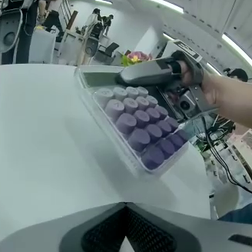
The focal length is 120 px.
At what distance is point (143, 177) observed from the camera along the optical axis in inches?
3.36

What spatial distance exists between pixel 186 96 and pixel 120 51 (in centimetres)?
549.0

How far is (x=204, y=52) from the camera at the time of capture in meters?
3.857

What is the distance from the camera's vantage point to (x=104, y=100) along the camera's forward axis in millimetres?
109

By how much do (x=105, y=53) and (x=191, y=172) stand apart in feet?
17.309

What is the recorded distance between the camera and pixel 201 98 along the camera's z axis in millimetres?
172

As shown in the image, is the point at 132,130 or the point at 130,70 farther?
the point at 130,70

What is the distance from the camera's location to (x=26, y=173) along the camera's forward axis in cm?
9.5

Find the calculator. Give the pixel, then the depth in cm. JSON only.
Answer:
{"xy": [139, 123], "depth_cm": 10.7}

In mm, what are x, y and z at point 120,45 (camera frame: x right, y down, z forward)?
(-196, -3451, 4538)

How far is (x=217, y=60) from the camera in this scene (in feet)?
12.162

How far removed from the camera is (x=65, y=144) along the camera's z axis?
15.2 centimetres

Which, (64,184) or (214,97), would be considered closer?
(64,184)

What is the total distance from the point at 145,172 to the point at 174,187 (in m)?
0.187

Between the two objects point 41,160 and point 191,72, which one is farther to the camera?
point 191,72

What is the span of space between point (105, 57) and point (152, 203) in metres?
5.476

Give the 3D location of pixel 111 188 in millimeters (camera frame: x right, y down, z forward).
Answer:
(-20, 85, 142)

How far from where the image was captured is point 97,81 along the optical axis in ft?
0.416
